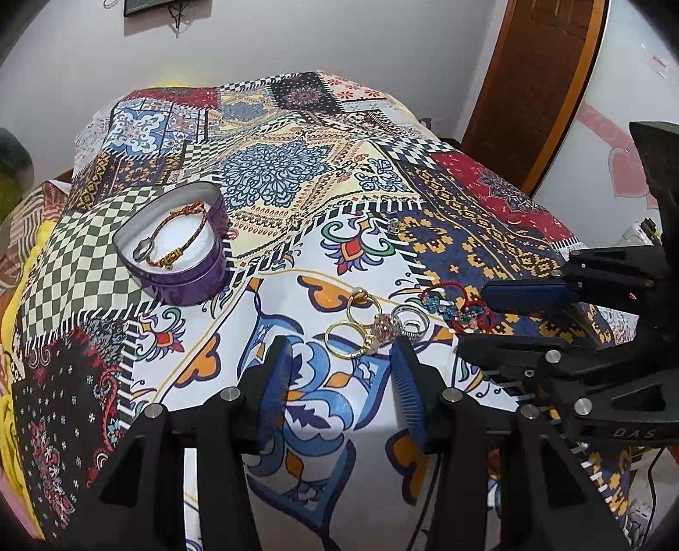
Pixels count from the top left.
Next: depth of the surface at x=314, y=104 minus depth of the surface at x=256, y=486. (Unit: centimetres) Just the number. 47.4
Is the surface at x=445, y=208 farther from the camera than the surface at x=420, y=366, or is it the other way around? surface at x=445, y=208
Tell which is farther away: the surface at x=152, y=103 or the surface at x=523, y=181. surface at x=523, y=181
